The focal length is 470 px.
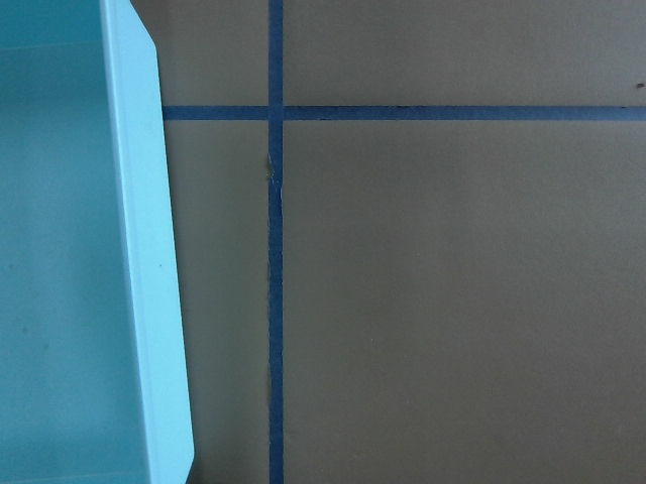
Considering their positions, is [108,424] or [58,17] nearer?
[58,17]

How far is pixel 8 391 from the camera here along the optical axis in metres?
0.33

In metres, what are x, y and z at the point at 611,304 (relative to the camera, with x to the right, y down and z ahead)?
(0.208, 0.046, 0.337)

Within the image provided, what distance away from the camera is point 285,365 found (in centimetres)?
33.4

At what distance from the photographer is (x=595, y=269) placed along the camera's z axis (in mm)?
337

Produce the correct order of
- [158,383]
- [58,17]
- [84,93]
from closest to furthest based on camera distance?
[158,383] → [58,17] → [84,93]

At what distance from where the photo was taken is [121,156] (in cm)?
22.5

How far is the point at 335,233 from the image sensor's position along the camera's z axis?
33.3cm

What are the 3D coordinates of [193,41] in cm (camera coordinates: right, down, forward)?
(-9.2, -14.0, 32.9)

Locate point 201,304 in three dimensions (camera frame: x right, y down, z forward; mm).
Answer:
(-87, 45, 332)

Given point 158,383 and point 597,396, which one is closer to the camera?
point 158,383

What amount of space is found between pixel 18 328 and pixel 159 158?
0.16m

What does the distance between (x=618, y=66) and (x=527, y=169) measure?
100mm

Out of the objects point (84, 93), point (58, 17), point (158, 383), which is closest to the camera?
point (158, 383)

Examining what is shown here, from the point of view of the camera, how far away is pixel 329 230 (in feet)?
1.09

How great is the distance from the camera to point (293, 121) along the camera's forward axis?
331mm

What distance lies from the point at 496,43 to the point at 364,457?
1.021 feet

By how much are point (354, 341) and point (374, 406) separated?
50mm

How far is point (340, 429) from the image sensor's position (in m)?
0.34

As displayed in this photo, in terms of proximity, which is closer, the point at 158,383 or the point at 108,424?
the point at 158,383

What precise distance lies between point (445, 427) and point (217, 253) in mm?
206

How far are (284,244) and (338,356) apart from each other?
89 mm

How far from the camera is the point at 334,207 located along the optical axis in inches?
13.11
